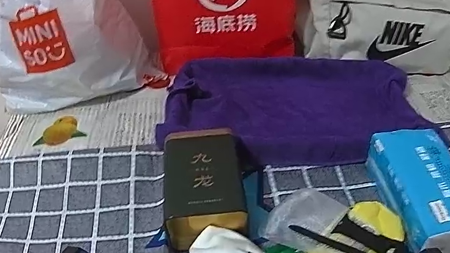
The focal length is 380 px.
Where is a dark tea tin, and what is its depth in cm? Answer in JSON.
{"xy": [203, 190], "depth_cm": 35.2}
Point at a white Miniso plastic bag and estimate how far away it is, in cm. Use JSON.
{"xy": [46, 6], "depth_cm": 41.9}
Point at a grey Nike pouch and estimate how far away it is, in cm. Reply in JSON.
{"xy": [386, 18], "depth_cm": 58.6}
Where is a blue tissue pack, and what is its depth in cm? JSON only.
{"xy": [428, 187], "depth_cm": 35.8}
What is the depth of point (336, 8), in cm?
58.9
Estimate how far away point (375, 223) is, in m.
0.370
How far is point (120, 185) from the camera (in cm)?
42.5
